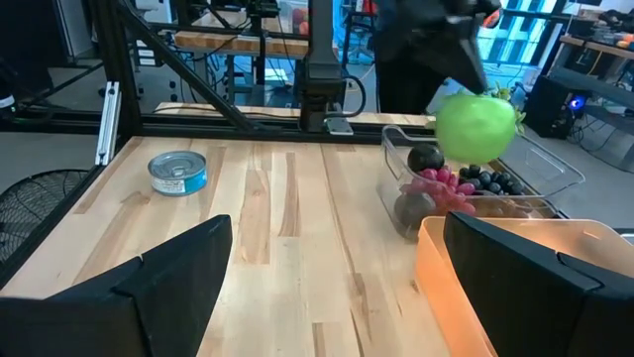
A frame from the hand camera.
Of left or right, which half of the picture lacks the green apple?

left

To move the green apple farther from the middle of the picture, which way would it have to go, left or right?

right

